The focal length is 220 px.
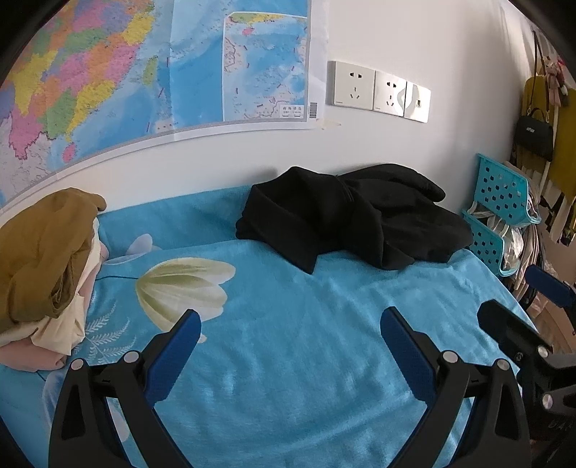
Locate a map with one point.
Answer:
(144, 72)

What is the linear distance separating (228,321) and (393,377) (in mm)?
171

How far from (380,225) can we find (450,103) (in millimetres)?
453

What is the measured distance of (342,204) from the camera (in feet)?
0.945

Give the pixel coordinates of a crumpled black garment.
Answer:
(353,216)

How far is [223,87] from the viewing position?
264 millimetres

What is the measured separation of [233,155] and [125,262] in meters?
0.231

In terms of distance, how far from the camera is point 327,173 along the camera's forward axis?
40.3cm

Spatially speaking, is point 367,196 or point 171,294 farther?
point 367,196

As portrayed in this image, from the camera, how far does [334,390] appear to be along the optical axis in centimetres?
15.1

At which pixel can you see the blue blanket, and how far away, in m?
(288, 342), 0.190 m

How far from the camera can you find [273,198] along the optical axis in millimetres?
329

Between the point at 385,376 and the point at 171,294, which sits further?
the point at 171,294

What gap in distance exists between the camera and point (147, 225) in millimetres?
319

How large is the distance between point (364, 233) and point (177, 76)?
1.121 feet

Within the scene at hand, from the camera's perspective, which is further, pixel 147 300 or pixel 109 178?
pixel 109 178

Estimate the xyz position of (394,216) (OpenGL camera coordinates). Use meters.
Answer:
(0.180, 0.031, -0.346)

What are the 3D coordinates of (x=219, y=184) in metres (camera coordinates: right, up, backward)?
(-0.113, 0.082, -0.351)

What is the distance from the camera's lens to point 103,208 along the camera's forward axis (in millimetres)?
282

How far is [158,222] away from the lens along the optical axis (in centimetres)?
32.4
